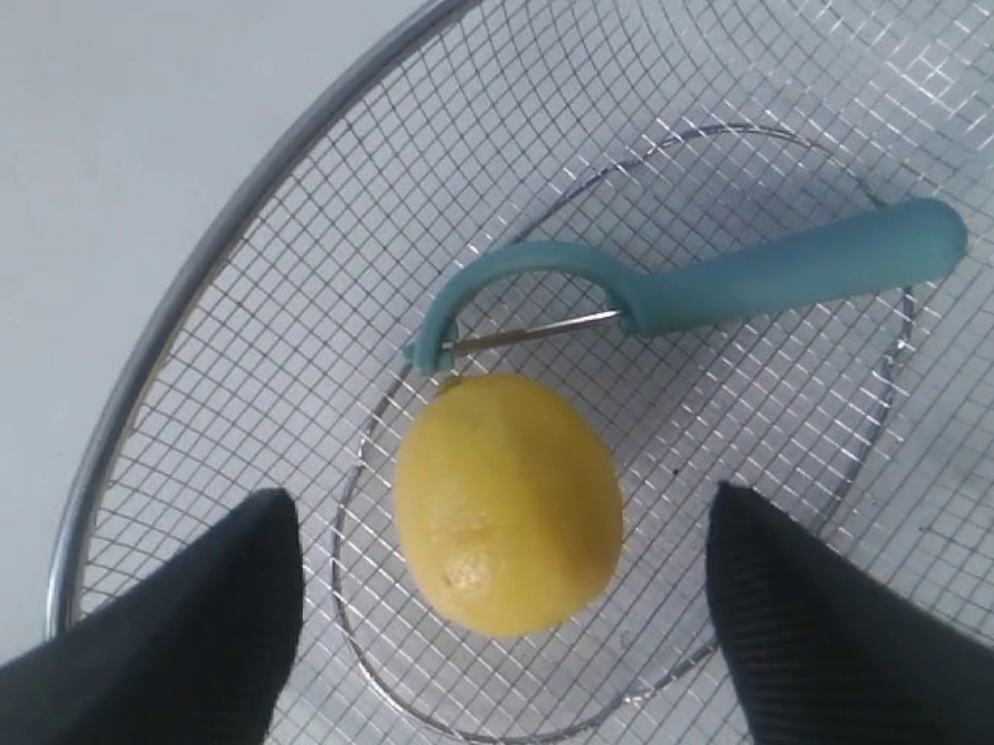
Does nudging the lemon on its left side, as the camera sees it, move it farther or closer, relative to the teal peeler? closer
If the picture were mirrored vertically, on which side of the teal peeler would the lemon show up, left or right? left
